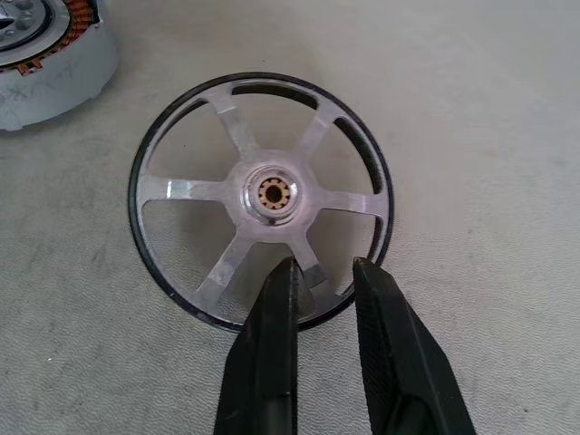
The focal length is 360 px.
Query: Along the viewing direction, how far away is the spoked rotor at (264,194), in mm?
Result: ~98 mm.
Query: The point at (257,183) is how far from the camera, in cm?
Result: ~9.8 cm.
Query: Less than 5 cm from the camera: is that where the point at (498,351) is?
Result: Nope.
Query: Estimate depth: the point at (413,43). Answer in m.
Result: ~0.198 m.
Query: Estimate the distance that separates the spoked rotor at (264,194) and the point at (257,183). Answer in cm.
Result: ~0.3 cm.
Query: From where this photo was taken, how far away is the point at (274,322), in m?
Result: ~0.072 m.
